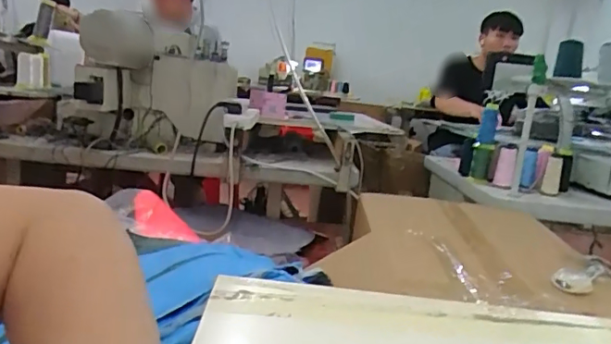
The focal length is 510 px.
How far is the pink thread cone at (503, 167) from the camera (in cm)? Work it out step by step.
Edge pixels: (510, 147), (501, 187)
Actual span ≈ 10.7 cm
Span in the image = √((510 - 501)² + (187 - 147)²) = 41 px
Distance = focal length · actual span / span in the image = 510 · 10.7 / 41 = 133.1 cm
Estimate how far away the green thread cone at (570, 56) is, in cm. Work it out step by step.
Edge pixels: (568, 39), (568, 77)
Actual span ≈ 9.5 cm
Span in the image = 77 - 39 = 38 px
Distance = focal length · actual span / span in the image = 510 · 9.5 / 38 = 127.5 cm
